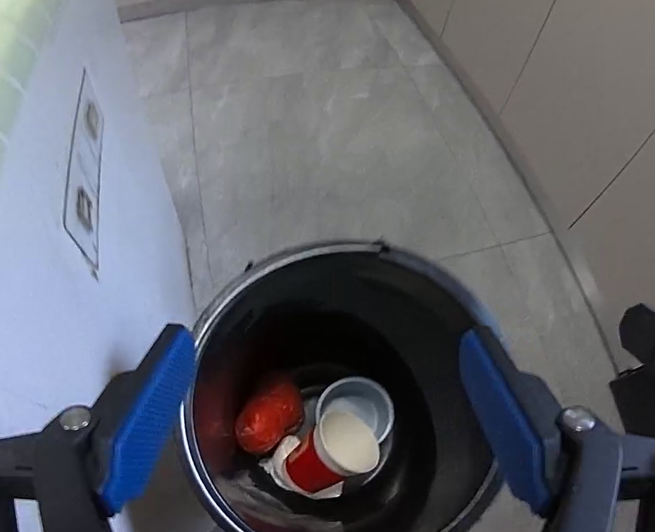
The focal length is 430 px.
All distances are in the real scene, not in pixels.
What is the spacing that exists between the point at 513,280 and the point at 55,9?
3.825 ft

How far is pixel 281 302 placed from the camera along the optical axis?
35.7cm

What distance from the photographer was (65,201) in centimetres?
29.7

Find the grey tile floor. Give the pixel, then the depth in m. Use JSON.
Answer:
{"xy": [328, 135], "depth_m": 1.284}

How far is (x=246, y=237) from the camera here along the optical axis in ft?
3.631

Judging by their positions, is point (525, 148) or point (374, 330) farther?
point (525, 148)

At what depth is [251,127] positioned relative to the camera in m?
1.273

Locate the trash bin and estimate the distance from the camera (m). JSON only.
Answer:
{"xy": [222, 504], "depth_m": 0.249}

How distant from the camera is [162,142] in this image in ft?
3.998

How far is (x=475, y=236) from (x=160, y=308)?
882mm

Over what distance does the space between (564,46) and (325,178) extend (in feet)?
2.532

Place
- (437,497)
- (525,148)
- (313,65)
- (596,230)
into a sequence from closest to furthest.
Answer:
1. (437,497)
2. (596,230)
3. (525,148)
4. (313,65)

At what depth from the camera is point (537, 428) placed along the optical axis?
7.4 centimetres

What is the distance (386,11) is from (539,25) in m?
0.920

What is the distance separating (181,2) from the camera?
1.500 m

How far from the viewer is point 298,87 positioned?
1371mm

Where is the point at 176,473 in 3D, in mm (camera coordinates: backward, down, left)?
(-442, 248, 174)

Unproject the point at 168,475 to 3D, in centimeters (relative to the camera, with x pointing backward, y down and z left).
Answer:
(-41.2, 23.6, 17.2)

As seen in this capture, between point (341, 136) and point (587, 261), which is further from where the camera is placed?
point (341, 136)
